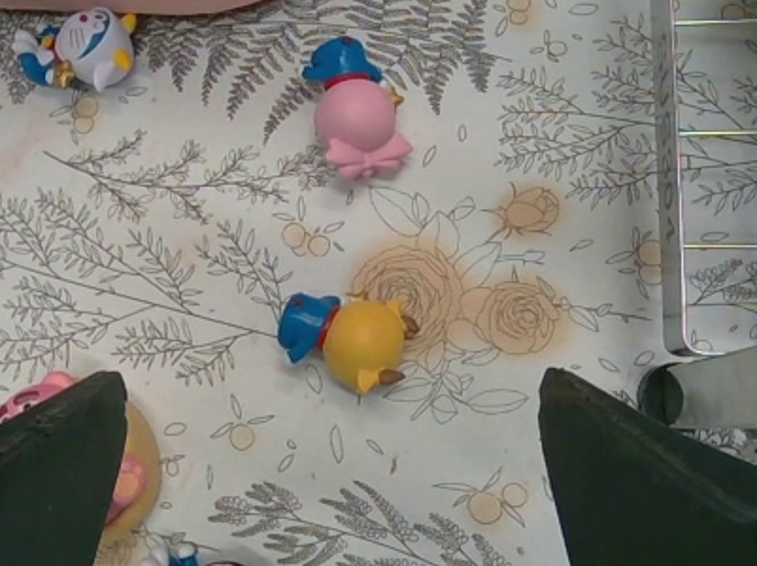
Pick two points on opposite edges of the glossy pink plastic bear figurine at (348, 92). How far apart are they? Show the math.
Physical size: about 5.2 cm
Endpoints: (332, 39), (374, 175)
Size in the image = sqrt((374 - 332)^2 + (175 - 39)^2) = 142 px
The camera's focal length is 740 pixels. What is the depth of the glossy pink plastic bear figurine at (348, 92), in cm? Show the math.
Distance from the camera = focal length * physical size / size in the image = 740 * 5.2 / 142 = 27.1 cm
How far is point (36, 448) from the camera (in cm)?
10.5
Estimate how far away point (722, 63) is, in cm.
27.0
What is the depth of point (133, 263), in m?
0.288
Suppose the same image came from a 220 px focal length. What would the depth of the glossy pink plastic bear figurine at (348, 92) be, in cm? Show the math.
Distance from the camera = focal length * physical size / size in the image = 220 * 5.2 / 142 = 8.1 cm
